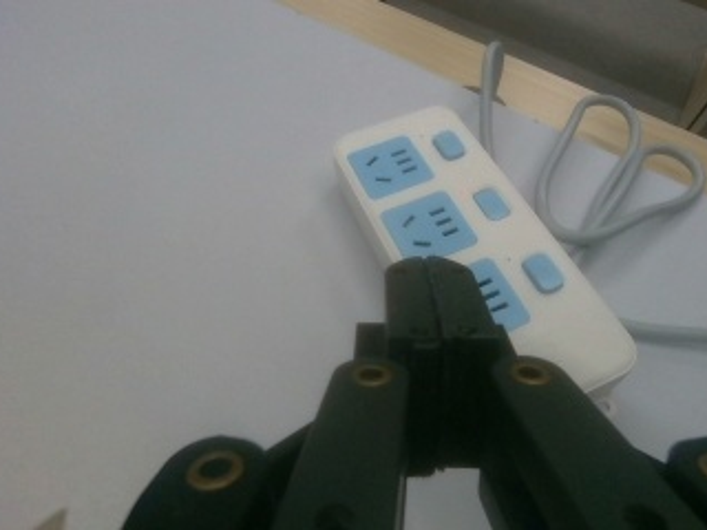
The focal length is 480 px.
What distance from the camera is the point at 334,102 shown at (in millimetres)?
314

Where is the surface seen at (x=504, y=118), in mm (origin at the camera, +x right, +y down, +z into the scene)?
(103, -99, 318)

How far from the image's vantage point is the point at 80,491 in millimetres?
179

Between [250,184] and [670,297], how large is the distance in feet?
0.762

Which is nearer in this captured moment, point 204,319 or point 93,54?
point 204,319

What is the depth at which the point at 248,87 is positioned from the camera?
1.040 feet

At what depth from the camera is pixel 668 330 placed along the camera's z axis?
0.221m

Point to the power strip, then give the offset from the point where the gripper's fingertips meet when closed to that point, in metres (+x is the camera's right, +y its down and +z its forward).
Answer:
[478,235], offset (0.041, -0.020, 0.102)

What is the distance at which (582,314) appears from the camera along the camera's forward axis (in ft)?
0.615

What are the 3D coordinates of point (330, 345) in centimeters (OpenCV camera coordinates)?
(-1.0, 3.6, 21.6)

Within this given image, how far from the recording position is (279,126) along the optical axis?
297mm

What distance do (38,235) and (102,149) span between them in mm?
64

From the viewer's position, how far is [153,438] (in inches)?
7.49

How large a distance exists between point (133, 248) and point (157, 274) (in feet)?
0.070

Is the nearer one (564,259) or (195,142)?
(564,259)

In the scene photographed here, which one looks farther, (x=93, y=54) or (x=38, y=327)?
(x=93, y=54)

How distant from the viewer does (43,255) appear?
0.236 meters
